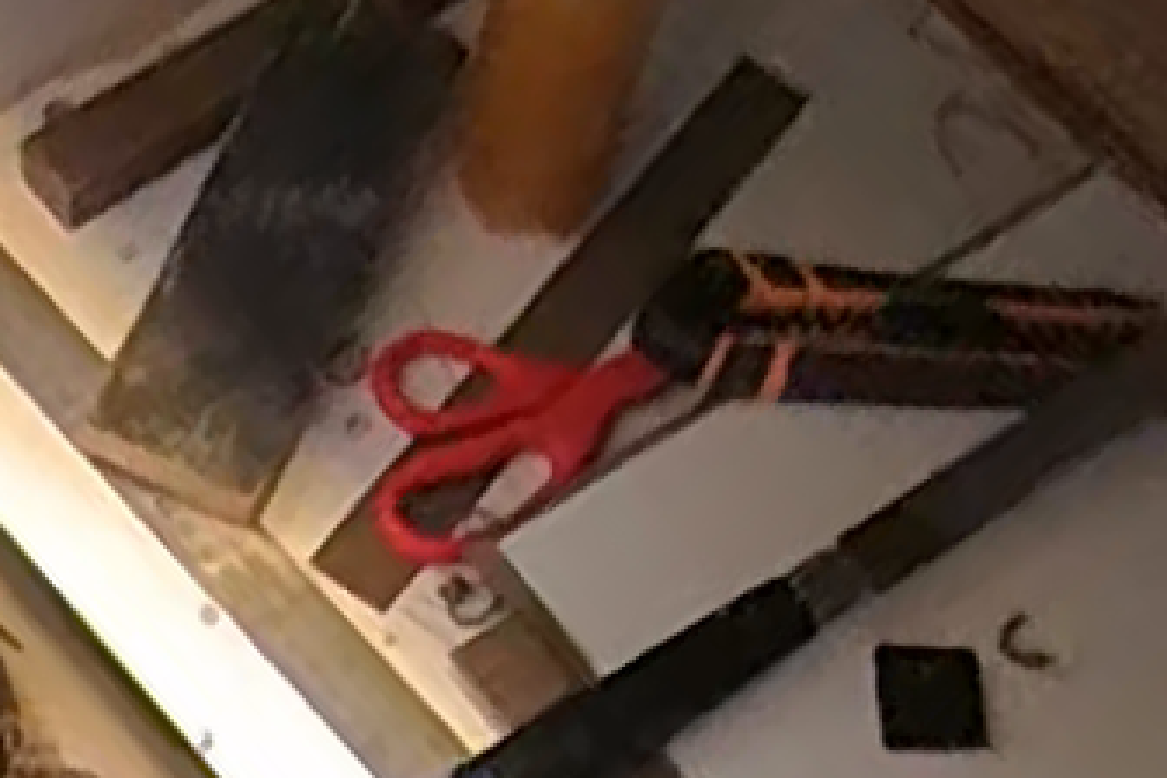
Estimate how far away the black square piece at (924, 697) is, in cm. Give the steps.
Edge pixels: (875, 697), (986, 697)
True size ≈ 3.0 cm
Apparent size = 986 − 875 = 111 px
Focal length ≈ 2190 px
Distance = focal length × true size / apparent size = 2190 × 3.0 / 111 = 59.2 cm
